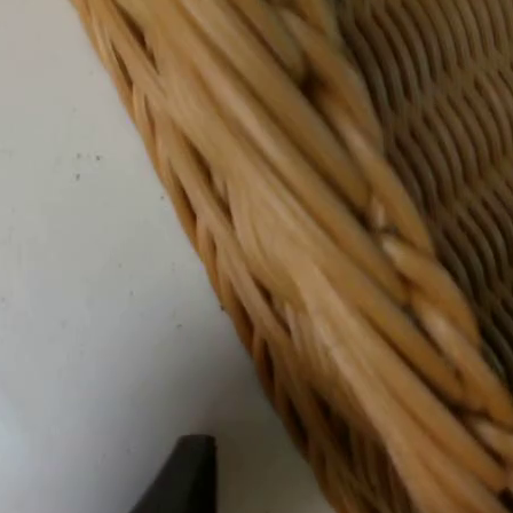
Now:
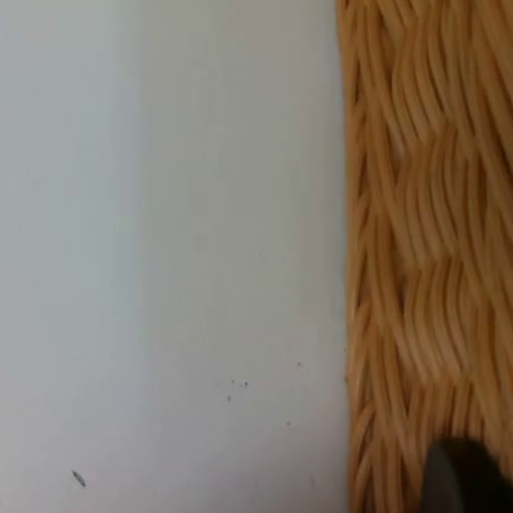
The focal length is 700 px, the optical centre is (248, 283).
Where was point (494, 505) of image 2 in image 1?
on the gripper
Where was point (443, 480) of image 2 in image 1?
on the gripper
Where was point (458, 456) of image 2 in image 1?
on the gripper
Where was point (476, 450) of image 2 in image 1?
on the gripper
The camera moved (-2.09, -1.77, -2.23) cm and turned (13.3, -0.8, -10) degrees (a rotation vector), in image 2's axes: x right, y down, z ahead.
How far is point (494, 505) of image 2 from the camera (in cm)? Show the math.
Match in image 1: it moves with the camera, so can't triangulate
Depth by eye ~ 9.1 cm
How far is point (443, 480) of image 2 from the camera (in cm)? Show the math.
Match in image 1: it moves with the camera, so can't triangulate
Depth by eye ~ 10.6 cm
